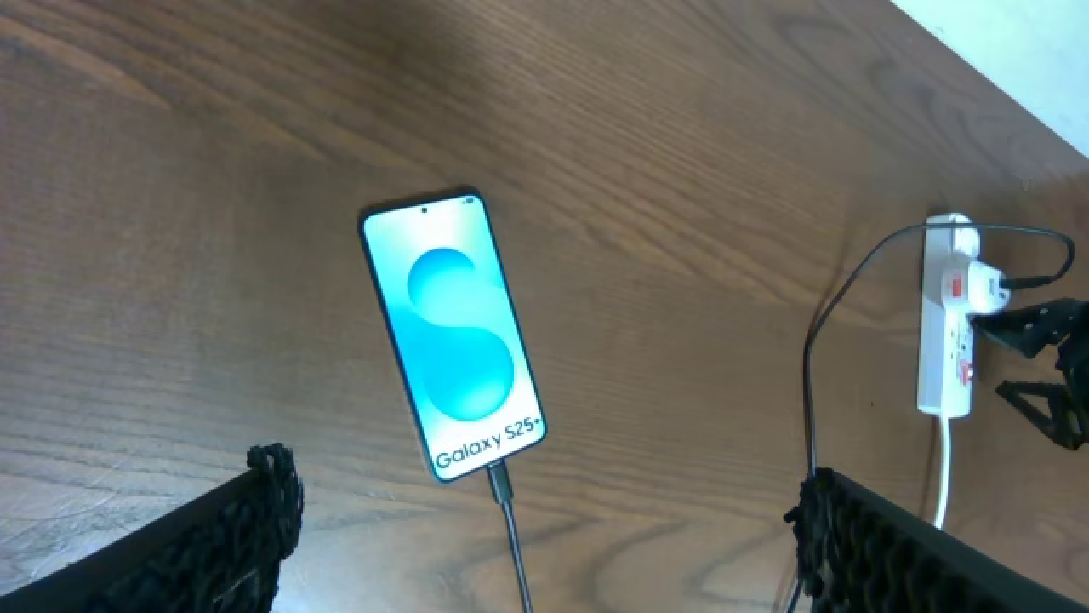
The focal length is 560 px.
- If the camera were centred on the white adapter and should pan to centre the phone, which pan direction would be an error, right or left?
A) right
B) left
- A
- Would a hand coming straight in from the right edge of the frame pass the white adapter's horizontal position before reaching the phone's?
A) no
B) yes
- B
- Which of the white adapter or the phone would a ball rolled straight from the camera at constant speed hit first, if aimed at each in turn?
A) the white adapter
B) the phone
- B
